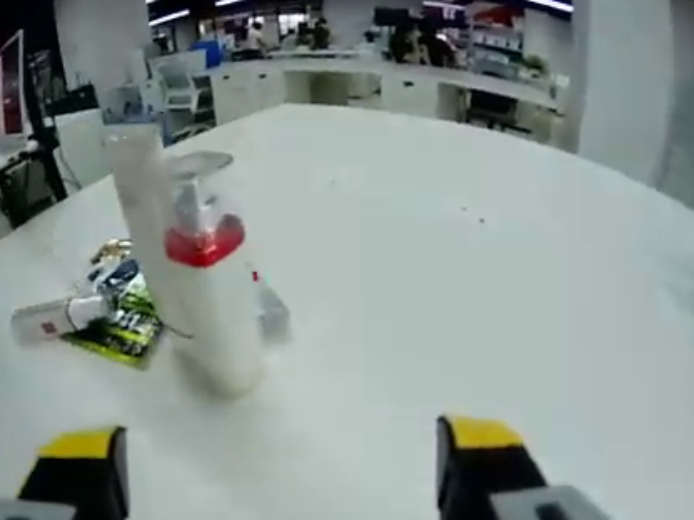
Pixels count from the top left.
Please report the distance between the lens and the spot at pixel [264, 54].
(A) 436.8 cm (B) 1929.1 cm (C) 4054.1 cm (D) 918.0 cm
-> A
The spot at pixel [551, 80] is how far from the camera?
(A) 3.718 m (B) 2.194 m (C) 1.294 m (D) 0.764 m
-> A
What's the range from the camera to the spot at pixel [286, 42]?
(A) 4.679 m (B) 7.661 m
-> A
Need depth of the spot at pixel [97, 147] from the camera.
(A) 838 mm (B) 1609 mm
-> B
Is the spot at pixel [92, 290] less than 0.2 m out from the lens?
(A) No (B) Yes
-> A
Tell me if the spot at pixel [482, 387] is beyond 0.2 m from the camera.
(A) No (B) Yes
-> B
